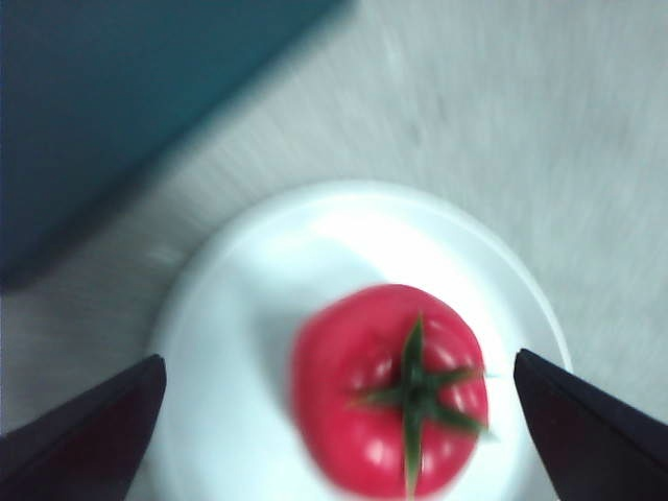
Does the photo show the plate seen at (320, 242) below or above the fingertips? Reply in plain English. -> The plate seen at (320, 242) appears above the fingertips in the photo.
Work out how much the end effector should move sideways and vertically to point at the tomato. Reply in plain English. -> 0.014 m right and 0.038 m down to line up with the tomato.
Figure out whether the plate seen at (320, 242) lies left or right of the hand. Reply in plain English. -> From what I can see, left.
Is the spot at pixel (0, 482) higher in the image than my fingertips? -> No.
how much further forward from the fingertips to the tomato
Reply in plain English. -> 0.019 m ahead.
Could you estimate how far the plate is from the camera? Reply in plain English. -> I'd say 0.237 m.
